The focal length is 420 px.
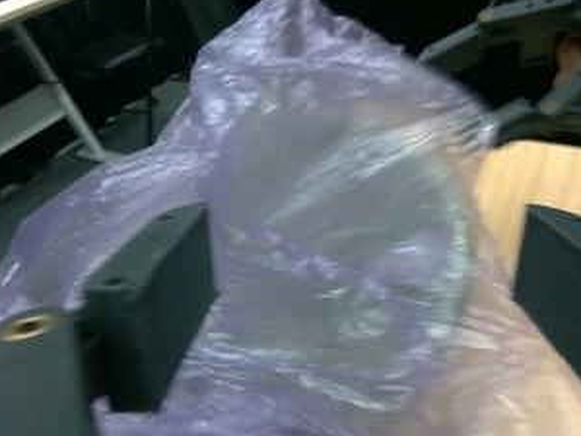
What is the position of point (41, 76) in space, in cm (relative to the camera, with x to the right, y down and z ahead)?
(-100.9, -57.6, 182.7)

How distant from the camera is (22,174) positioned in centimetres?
204.5

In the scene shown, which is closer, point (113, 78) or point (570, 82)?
point (570, 82)

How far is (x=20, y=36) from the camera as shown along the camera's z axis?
5.634 ft

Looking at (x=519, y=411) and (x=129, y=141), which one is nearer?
(x=519, y=411)

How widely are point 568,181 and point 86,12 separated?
2221mm

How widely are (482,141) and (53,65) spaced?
218.5cm

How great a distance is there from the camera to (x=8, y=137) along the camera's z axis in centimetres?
180.1

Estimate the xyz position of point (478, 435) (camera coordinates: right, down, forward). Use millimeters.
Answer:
(134, 154, 284)

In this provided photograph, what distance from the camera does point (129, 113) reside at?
2357 millimetres

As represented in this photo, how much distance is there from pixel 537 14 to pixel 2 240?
1.993m

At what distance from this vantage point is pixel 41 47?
6.316ft

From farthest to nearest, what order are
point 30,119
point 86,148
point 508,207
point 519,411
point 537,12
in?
point 86,148 > point 30,119 > point 508,207 > point 519,411 > point 537,12

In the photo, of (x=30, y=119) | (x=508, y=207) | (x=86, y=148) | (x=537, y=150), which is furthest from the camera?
(x=86, y=148)

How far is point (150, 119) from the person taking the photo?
1933mm

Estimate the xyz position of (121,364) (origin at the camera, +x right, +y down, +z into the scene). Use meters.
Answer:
(-0.028, 0.025, 0.073)

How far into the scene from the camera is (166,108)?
90.15 inches

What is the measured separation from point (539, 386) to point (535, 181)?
24.0cm

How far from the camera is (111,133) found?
2.237 meters

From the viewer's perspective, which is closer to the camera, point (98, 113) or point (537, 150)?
point (537, 150)

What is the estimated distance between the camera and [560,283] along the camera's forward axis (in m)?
0.082

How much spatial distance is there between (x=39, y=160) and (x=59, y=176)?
0.477 ft

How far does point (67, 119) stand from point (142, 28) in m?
0.665
